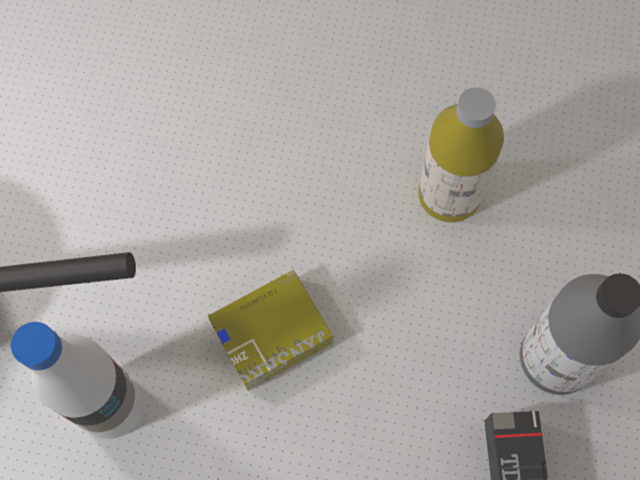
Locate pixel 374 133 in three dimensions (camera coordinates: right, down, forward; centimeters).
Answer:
(5.5, -10.8, 92.2)

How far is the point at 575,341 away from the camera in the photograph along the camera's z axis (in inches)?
27.36

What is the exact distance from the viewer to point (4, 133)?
92.7 cm

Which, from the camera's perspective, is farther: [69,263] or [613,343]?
[69,263]

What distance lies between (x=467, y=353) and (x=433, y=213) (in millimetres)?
139

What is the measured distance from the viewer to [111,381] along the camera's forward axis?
27.84 inches

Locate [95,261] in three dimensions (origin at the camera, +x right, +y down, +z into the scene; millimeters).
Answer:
(-185, 18, 749)

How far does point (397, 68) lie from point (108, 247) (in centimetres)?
34.7

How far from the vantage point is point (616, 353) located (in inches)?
27.30

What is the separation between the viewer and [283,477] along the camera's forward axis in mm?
803

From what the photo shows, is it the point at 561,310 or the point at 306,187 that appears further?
the point at 306,187

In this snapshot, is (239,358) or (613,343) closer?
(613,343)

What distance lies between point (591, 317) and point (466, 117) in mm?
184

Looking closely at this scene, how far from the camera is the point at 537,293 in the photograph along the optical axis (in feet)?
2.822

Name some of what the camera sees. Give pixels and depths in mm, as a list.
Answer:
- bottle (582, 332): 687 mm

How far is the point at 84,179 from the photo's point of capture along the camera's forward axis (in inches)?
35.74

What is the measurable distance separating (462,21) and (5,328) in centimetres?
55.9

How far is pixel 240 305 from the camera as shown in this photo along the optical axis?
0.830m
